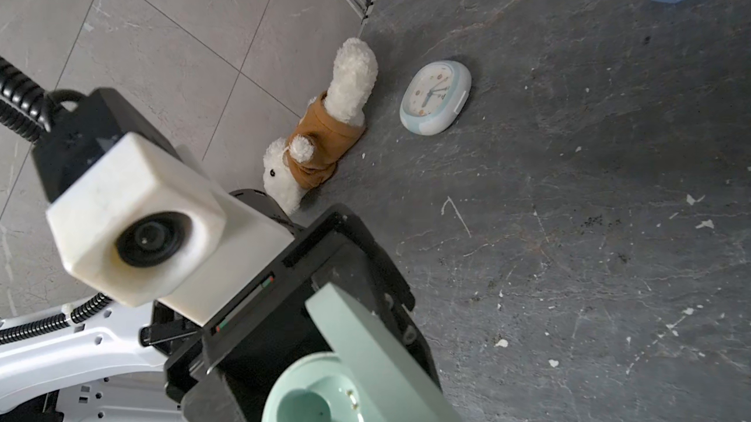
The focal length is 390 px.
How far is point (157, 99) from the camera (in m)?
0.693
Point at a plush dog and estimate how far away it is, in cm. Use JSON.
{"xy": [299, 158], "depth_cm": 63.3}
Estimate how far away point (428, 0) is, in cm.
69.4
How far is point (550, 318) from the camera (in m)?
0.400
